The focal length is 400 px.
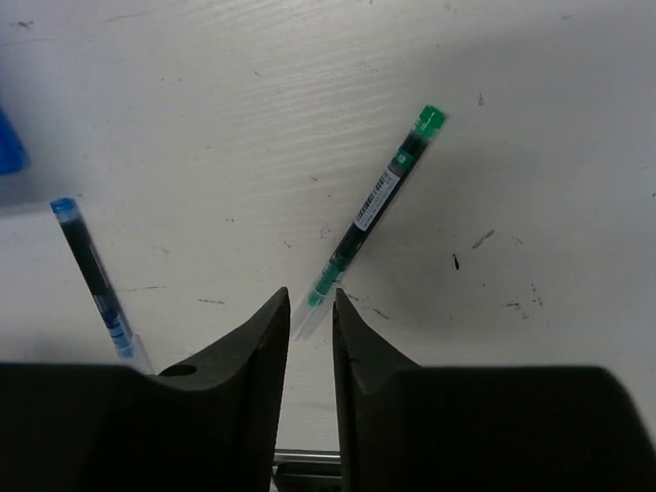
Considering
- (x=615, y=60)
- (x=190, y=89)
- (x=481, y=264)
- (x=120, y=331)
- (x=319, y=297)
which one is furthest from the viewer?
(x=120, y=331)

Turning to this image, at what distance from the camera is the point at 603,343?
20.4 cm

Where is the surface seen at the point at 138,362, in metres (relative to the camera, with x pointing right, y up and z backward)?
(-0.131, -0.076, -0.277)

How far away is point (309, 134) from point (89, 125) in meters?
0.106

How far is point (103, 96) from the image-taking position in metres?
0.179

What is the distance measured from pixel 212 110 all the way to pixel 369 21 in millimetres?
75

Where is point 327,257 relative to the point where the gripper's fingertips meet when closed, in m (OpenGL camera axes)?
(0.006, 0.014, -0.055)

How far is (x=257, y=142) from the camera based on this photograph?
0.585 feet

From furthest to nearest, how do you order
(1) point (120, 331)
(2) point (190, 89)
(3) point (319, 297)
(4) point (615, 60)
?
(1) point (120, 331) > (3) point (319, 297) > (2) point (190, 89) > (4) point (615, 60)

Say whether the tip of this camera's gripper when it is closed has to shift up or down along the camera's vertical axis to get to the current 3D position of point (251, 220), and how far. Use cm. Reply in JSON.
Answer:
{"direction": "up", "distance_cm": 3.2}

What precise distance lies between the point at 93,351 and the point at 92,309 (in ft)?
0.139

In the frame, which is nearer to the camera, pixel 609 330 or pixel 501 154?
pixel 501 154

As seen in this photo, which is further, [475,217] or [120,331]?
[120,331]

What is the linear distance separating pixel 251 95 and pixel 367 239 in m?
0.083

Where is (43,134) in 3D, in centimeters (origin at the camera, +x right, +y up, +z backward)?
(-14.0, 5.8, -19.5)

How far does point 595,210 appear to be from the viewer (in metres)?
0.168

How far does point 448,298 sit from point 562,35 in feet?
0.398

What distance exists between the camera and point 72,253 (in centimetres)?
23.4

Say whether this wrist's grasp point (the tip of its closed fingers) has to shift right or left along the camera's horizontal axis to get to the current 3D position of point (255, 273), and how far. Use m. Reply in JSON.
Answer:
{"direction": "left", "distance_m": 0.033}

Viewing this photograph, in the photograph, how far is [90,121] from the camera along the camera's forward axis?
0.612ft

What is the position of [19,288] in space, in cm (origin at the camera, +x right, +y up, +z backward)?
(-20.1, -2.4, -25.9)

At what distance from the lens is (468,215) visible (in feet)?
0.588

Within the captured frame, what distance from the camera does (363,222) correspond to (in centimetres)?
18.2

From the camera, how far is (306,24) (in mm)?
150

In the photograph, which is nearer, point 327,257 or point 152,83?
point 152,83

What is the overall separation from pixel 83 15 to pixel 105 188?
0.256ft

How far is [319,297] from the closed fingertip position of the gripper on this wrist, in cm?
6.2
